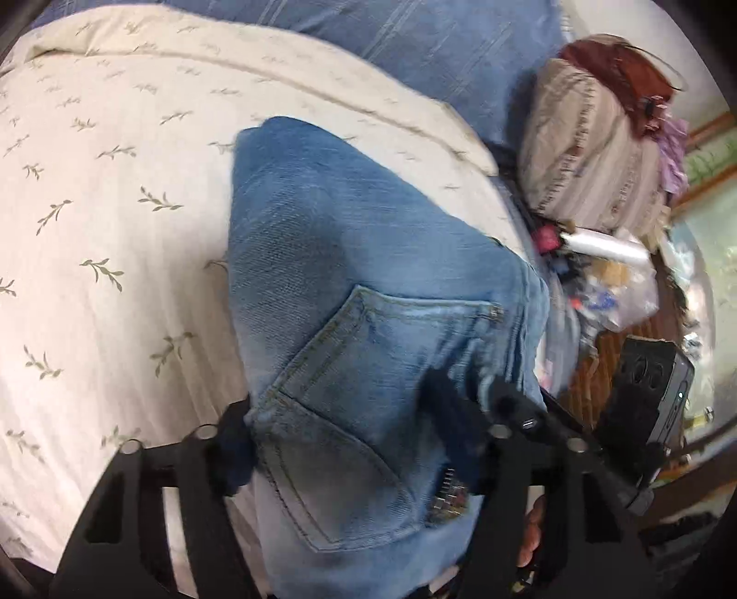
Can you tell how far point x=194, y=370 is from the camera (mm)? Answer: 107
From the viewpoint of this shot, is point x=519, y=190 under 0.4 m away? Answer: no
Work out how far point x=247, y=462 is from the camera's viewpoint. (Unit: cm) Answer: 7.8
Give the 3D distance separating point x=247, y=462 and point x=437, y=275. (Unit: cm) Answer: 10.7
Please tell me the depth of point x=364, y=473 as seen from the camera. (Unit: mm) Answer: 89
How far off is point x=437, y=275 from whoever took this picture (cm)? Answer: 12.3
